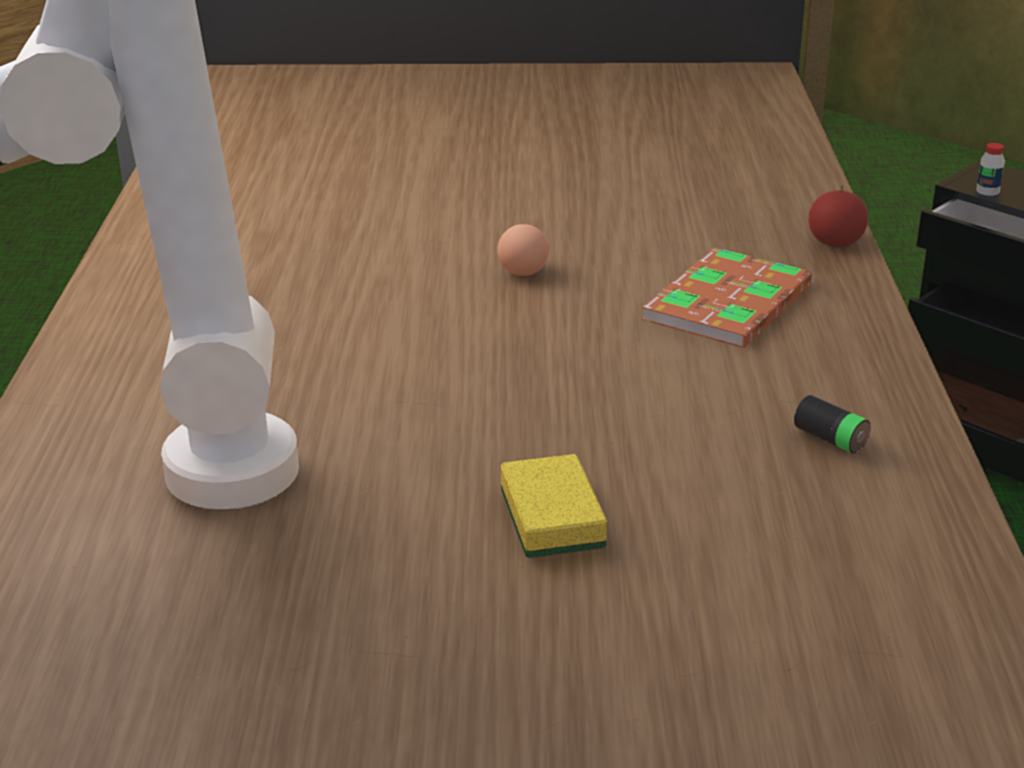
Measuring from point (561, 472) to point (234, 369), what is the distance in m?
0.287

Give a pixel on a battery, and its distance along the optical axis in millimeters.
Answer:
[832, 424], 1360 millimeters

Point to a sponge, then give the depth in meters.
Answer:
(553, 506), 1.250 meters

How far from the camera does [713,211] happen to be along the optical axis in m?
1.831

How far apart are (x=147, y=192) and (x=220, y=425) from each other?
0.669 feet

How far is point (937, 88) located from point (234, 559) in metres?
3.677

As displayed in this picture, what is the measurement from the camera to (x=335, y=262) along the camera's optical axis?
171.6cm

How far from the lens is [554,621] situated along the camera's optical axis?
1166mm

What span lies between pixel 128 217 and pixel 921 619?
108.7cm

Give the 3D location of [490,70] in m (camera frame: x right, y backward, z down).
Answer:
(-0.032, -2.287, -0.471)

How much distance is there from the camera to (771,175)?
6.319 feet

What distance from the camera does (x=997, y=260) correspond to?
111.71 inches

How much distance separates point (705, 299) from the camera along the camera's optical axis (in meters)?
1.598

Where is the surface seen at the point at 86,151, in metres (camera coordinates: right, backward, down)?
(-0.323, -1.156, -0.176)

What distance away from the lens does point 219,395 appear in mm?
1248

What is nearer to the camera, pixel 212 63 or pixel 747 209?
pixel 747 209

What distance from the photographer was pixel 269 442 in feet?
4.345

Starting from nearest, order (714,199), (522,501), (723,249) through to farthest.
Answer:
1. (522,501)
2. (723,249)
3. (714,199)

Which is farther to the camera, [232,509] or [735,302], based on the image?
[735,302]
